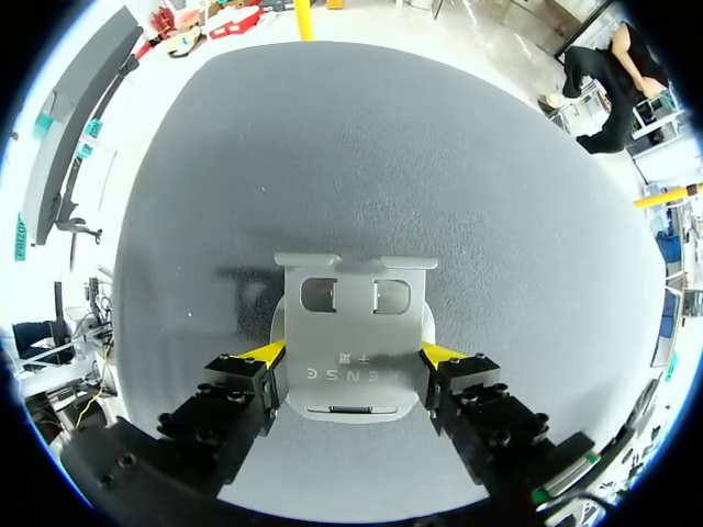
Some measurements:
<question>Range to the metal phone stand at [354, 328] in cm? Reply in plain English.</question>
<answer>About 9.4 cm.</answer>
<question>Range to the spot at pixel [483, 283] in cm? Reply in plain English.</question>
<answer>About 13.4 cm.</answer>
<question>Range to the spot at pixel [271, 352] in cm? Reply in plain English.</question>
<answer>About 8.9 cm.</answer>
